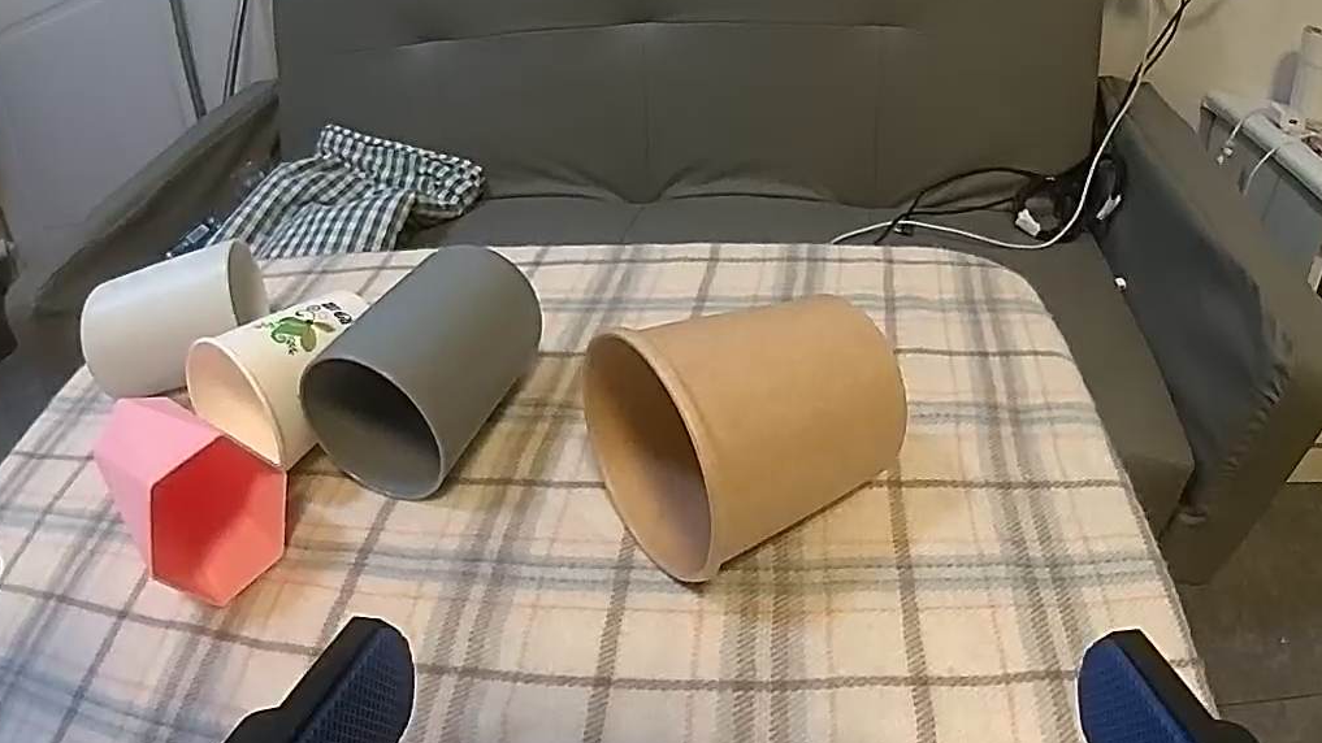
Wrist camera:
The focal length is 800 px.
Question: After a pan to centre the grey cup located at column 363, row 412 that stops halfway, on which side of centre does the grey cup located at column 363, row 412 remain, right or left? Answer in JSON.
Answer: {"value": "left"}

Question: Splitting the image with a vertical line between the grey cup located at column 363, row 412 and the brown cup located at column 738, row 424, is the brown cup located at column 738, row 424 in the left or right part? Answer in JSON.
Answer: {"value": "right"}

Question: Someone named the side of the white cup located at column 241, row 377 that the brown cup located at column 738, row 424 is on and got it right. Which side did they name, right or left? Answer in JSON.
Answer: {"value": "right"}

